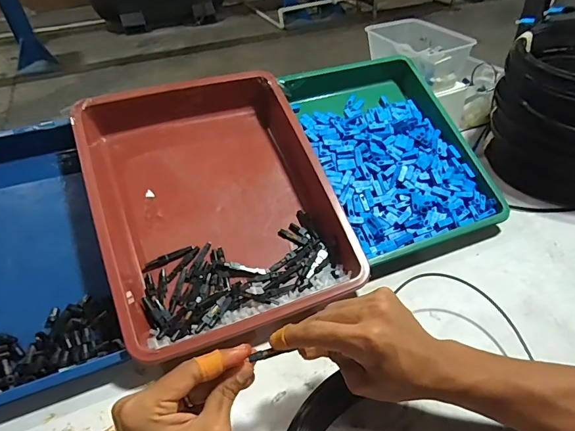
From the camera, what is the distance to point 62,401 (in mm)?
403

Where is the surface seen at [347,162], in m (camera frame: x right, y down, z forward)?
(0.087, -0.071, 0.574)

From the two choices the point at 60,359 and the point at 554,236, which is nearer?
the point at 60,359

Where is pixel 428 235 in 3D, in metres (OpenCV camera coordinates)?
(0.183, 0.027, 0.512)

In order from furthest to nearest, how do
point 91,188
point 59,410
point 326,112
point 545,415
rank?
point 326,112, point 91,188, point 59,410, point 545,415

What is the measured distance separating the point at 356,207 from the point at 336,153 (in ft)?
0.297

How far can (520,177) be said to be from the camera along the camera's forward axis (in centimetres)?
59.5

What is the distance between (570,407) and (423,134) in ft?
1.404

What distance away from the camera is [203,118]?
24.63 inches

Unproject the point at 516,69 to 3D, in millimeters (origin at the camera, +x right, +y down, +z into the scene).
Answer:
(315, -197, 557)

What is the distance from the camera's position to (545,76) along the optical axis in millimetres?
514

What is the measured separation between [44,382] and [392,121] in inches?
21.57

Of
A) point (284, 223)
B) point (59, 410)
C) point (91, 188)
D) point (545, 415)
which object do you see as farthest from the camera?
point (284, 223)

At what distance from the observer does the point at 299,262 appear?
496 millimetres

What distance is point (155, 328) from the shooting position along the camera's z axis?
0.445 meters

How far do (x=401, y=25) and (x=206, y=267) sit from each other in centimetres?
58.0

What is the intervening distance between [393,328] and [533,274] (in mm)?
288

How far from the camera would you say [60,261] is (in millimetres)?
488

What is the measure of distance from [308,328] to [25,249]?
0.377 meters

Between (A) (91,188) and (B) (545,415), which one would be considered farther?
(A) (91,188)

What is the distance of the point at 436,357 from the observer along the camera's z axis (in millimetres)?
301

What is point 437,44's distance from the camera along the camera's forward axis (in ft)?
2.413
